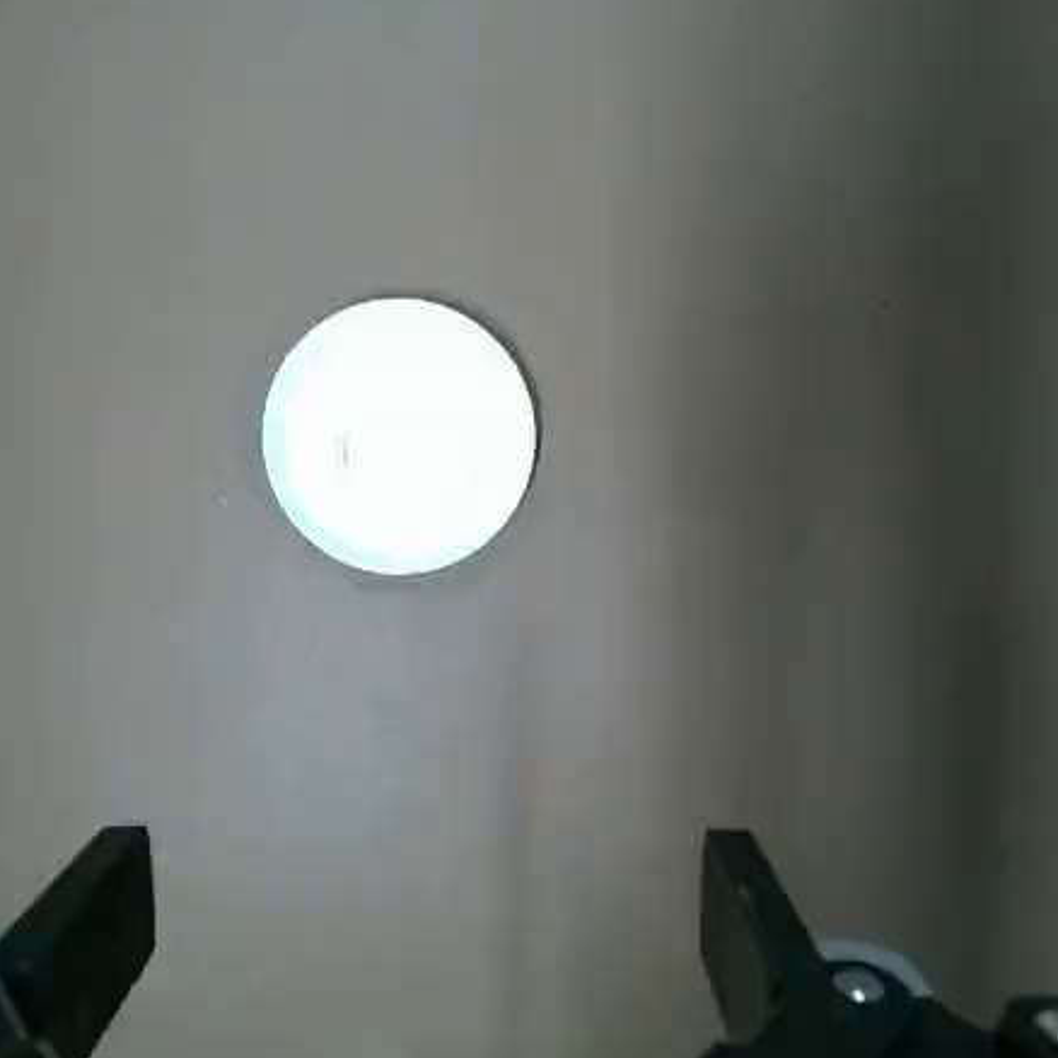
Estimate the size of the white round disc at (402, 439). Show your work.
Physical size ≈ 18.5 cm
Edge pixels: (302, 339), (495, 532)
Apparent size = √((495 − 302)² + (532 − 339)²) = 273 px
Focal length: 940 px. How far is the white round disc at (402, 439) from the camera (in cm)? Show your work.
Distance from the camera = focal length × physical size / apparent size = 940 × 18.5 / 273 = 63.7 cm
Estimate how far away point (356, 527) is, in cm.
65.1
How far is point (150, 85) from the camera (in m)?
0.638
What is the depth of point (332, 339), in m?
0.636
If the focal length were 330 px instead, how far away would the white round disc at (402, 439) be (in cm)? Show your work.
Distance from the camera = focal length × physical size / apparent size = 330 × 18.5 / 273 = 22.4 cm
